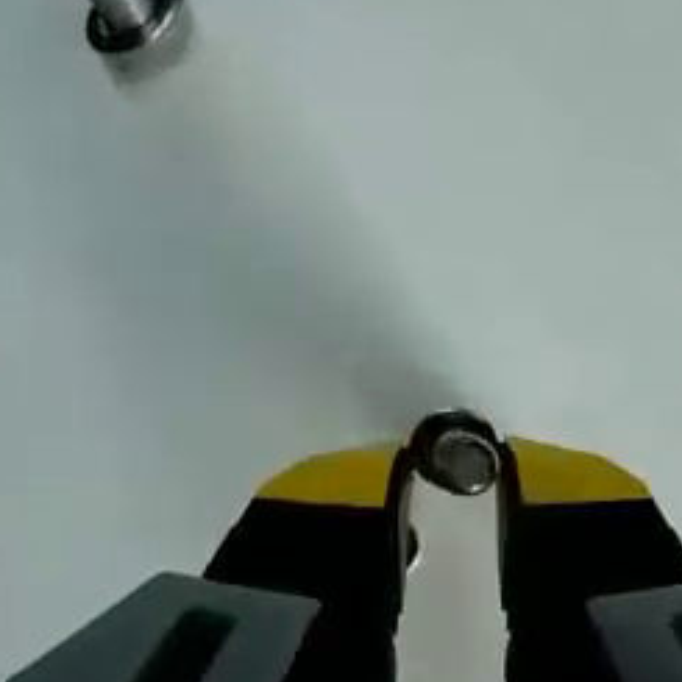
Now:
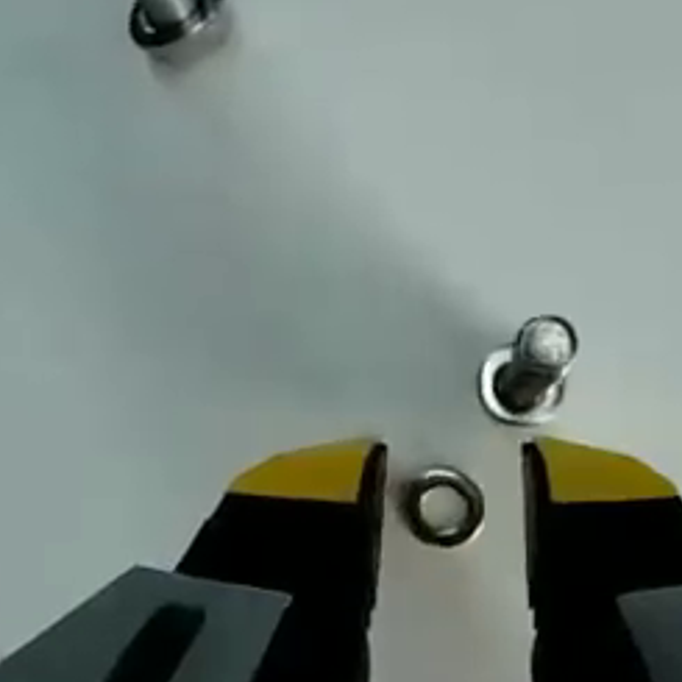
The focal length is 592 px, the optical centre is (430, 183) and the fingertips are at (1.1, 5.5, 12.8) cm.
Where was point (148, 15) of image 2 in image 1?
[106, 19]
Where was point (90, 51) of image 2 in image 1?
[48, 52]
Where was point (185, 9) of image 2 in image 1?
[143, 14]
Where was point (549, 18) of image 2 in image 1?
[526, 34]
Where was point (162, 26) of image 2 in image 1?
[120, 31]
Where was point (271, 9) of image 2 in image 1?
[234, 12]
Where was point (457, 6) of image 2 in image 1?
[429, 18]
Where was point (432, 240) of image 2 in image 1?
[392, 257]
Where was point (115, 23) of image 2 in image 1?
[72, 25]
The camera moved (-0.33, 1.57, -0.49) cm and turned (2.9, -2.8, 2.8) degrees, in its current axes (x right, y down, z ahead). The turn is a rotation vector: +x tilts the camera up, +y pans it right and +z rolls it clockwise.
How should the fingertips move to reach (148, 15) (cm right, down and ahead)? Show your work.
In image 1: (106, 19)
Lens distortion: large, but it mostly cancels out here
With the camera's turn undone = (106, 19) rotated by (-2.9, 2.8, -2.8) degrees = (140, 69)
Disparity in y = 69 − 15 = 54 px
Pixels from centre = 69 − 183 = -114 px
Depth = (focal length × move down − pixels from centre × move ahead) ÷ disparity = (592 × 1.57 − (-114) × (-0.49)) ÷ 54 = (929.44 − 55.86) ÷ 54 = 873.58 ÷ 54 = 16.2 cm
Right of the camera ≈ -8.7 cm
Down from the camera ≈ -5.2 cm
From the fingertips = (right, down, depth) − fingertips = (-8.7, -5.2, 16.2) − (1.1, 5.5, 12.8) = (-9.8, -10.7, 3.4) cm
Between the fingers? no
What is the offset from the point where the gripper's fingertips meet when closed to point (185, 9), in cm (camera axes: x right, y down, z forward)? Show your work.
In image 1: (143, 14)
Lens distortion: large, but it mostly cancels out here
With the camera's turn undone = (143, 14) rotated by (-2.9, 2.8, -2.8) degrees = (174, 62)
Disparity in y = 62 − 9 = 53 px
Pixels from centre = 62 − 183 = -121 px
Depth = (focal length × move down − pixels from centre × move ahead) ÷ disparity = (592 × 1.57 − (-121) × (-0.49)) ÷ 53 = (929.44 − 59.29) ÷ 53 = 870.15 ÷ 53 = 16.4 cm
Right of the camera ≈ -7.5 cm
Down from the camera ≈ -5.3 cm
From the fingertips = (right, down, depth) − fingertips = (-7.5, -5.3, 16.4) − (1.1, 5.5, 12.8) = (-8.6, -10.8, 3.6) cm
Between the fingers? no
